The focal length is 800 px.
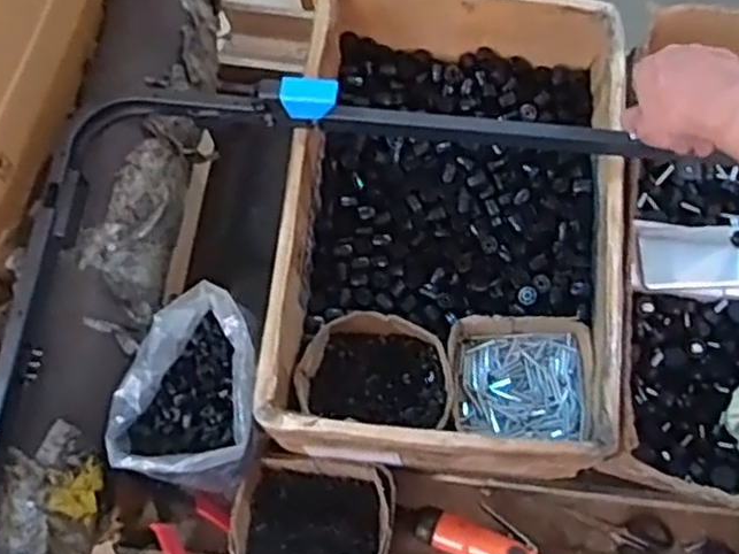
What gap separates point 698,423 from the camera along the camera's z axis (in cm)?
86.6

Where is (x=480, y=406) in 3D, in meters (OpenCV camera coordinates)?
(0.124, 0.143, 0.874)

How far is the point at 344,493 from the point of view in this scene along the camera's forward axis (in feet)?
3.046

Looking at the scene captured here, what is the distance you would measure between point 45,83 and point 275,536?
0.529m

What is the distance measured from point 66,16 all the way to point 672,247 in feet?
2.298

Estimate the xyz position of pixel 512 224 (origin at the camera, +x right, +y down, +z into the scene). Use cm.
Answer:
(16.9, -6.2, 93.7)

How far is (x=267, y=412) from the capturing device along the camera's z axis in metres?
0.756

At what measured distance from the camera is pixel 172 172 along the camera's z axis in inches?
34.21

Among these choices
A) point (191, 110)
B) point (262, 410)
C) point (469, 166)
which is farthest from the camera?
point (469, 166)

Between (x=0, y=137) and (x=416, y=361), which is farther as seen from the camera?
(x=416, y=361)

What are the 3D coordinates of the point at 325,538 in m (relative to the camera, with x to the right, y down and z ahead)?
(-0.047, 0.288, 0.882)

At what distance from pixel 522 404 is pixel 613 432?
0.152 m

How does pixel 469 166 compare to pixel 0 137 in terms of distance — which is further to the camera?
pixel 469 166

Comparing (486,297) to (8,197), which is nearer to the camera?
(8,197)

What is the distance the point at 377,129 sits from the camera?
83.9 cm

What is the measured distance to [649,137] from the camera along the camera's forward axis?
0.661 meters

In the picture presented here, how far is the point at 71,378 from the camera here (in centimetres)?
77.4

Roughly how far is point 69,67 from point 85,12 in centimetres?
6.4

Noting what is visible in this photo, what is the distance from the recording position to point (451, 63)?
39.48 inches

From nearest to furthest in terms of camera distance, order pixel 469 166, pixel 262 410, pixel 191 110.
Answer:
pixel 262 410
pixel 191 110
pixel 469 166

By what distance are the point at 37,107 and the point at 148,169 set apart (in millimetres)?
124

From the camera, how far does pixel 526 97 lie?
99.8 centimetres

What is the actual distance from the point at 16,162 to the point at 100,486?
0.326 m
